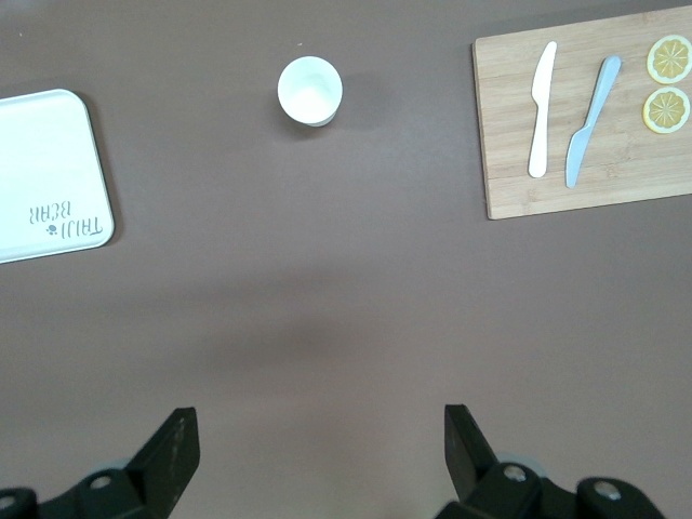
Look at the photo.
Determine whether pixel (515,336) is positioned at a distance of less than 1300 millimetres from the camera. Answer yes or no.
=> yes
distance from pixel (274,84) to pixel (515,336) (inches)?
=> 19.4 inches
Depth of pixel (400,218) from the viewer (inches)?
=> 23.2 inches
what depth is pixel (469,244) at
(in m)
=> 0.590 metres
